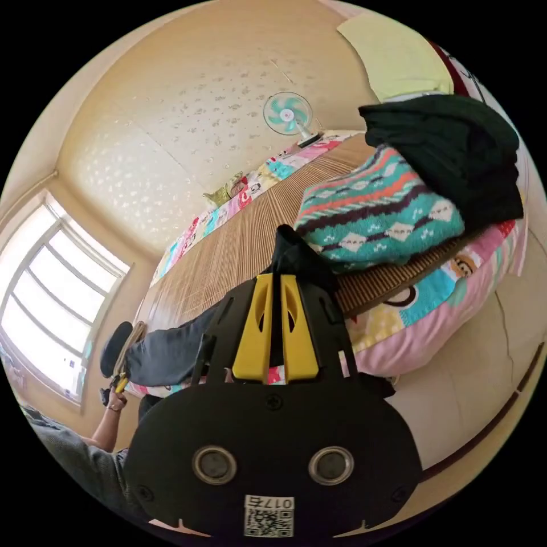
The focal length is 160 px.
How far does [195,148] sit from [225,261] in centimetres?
155.2

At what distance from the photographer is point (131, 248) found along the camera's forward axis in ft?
6.261

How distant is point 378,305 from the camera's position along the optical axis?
262mm

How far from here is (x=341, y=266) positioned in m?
0.321

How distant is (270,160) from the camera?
143.9cm

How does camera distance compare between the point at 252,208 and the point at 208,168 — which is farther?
the point at 208,168

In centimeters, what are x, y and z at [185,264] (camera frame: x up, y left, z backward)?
(10.6, 63.8, -109.2)

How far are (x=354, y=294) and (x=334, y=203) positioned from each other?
0.208 meters

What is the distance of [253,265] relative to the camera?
570mm

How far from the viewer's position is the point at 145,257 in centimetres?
208.8

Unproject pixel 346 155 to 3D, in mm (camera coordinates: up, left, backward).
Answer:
(637, -392, -630)

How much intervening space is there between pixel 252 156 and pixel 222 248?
131.7 cm

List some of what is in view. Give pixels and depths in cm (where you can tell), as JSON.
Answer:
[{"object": "bamboo mat", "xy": [239, 245], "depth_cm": 73.6}, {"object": "fan", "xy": [288, 114]}]

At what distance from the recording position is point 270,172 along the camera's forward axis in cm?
121.1

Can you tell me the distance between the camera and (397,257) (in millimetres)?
224

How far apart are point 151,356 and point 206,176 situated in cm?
180.9

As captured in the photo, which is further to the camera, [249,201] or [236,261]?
[249,201]

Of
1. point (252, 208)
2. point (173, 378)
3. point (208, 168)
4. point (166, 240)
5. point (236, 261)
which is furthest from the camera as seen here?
point (166, 240)
